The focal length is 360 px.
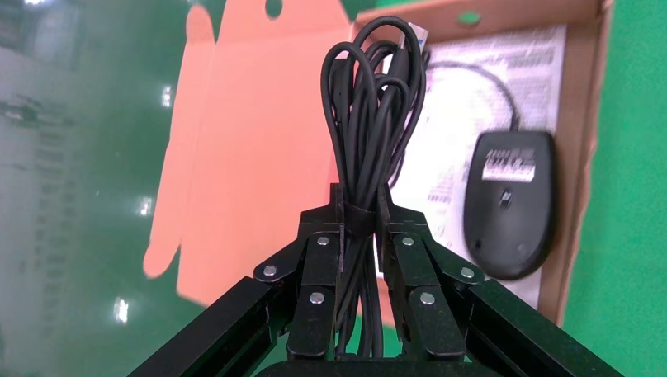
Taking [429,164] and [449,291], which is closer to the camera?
[449,291]

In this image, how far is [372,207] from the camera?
0.513 feet

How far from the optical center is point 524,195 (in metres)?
0.23

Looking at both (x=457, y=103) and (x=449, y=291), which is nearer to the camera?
(x=449, y=291)

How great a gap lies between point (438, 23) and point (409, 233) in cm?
20.7

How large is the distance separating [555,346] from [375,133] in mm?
97

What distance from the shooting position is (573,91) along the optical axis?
0.765 feet

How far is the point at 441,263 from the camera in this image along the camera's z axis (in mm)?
111

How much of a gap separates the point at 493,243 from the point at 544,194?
0.149 feet

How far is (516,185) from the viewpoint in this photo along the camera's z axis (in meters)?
0.24

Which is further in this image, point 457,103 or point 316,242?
point 457,103

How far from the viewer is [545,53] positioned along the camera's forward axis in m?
0.24

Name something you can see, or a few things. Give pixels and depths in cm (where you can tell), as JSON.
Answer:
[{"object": "cable", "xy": [370, 110]}, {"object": "mouse", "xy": [510, 204], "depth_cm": 23.7}, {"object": "sheet", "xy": [482, 82], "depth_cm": 26.6}]

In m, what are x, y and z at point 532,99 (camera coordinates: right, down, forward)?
(0.139, -0.062, 0.246)

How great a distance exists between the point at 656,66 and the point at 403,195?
7.09 inches

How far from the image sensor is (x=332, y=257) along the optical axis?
0.11 m

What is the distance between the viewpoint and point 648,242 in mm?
210

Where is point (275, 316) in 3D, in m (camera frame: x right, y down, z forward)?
(-0.017, 0.037, 0.105)
